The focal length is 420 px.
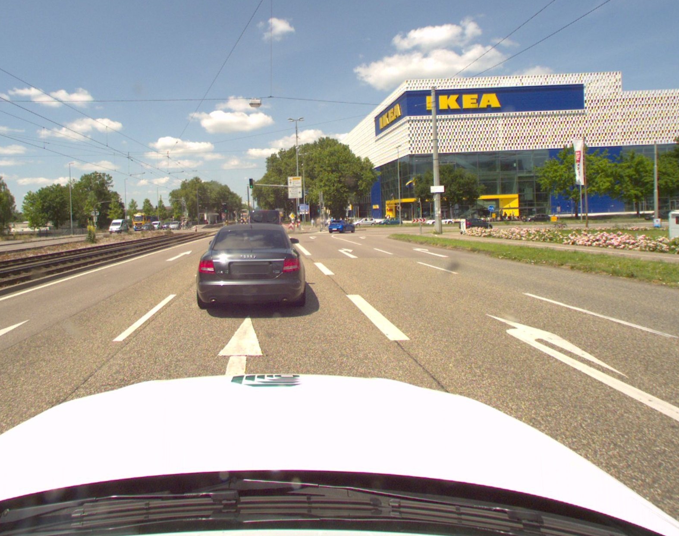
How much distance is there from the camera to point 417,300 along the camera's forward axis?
8.00m

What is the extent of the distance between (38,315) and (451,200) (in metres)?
81.6

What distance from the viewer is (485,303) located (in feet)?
25.9

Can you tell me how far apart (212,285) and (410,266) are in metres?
8.25

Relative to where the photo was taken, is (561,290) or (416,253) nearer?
(561,290)

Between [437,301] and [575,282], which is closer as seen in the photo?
[437,301]

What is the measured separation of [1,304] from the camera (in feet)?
22.5

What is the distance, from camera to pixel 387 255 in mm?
17507

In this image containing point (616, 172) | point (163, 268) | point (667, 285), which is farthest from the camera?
point (616, 172)

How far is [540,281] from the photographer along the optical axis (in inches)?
411

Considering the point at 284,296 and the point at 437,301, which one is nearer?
the point at 284,296

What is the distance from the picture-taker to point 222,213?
51.0 metres

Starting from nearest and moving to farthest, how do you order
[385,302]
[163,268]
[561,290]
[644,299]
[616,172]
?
[385,302], [644,299], [561,290], [163,268], [616,172]

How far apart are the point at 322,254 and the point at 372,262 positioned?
3486 millimetres

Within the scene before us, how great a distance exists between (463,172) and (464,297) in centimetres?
8045

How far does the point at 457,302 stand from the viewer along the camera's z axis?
7.94 m

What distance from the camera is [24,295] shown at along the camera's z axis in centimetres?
777

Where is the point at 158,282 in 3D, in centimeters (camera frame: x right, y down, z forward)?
(-444, 37, 968)

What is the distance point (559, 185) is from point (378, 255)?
8252 centimetres

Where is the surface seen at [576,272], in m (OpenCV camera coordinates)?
(5.87, 0.02, 12.23)

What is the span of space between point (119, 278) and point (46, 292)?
2.23 meters

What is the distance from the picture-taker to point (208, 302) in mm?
6627

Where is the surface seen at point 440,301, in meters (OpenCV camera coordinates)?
(1.66, 0.53, 7.96)
